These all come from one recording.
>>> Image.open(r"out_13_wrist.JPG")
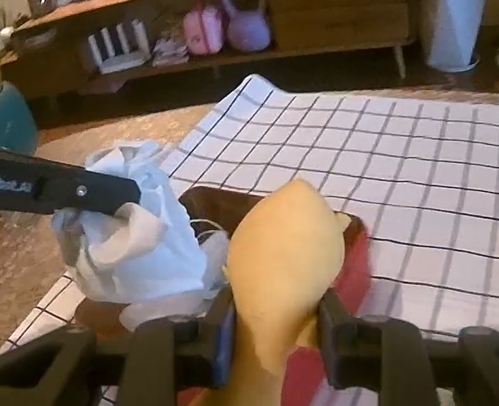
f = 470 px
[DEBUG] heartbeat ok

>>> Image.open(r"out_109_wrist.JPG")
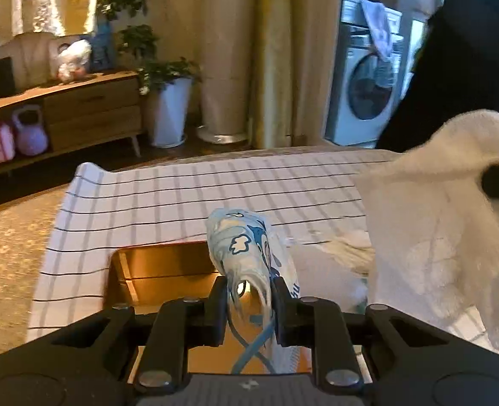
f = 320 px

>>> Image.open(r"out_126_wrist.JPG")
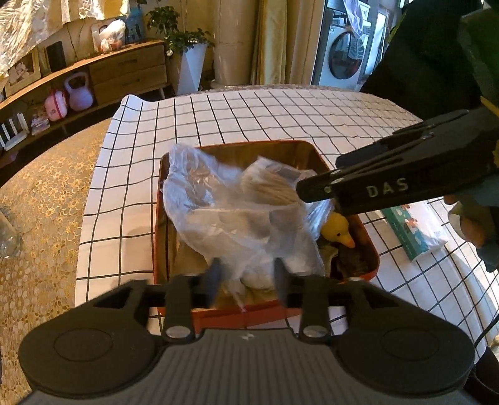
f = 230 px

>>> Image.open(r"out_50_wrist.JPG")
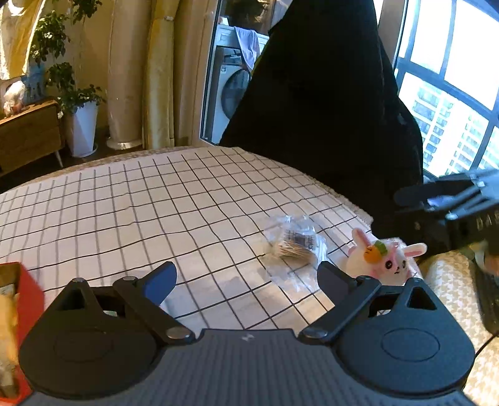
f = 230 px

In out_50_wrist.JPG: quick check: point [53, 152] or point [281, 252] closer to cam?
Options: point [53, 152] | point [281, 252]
point [281, 252]
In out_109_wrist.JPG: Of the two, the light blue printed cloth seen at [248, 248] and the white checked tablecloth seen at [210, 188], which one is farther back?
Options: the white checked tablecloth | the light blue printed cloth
the white checked tablecloth
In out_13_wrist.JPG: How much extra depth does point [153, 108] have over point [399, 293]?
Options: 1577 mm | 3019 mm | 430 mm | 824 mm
1577 mm
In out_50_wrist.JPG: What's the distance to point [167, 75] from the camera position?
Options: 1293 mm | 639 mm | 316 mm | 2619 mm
1293 mm
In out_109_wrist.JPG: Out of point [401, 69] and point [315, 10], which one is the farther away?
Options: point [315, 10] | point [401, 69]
point [401, 69]
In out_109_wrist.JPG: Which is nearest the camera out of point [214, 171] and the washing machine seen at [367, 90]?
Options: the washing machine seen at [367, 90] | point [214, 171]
point [214, 171]
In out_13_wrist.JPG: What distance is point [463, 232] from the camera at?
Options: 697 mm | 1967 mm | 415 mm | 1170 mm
415 mm
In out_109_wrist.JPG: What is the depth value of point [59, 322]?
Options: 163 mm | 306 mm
306 mm
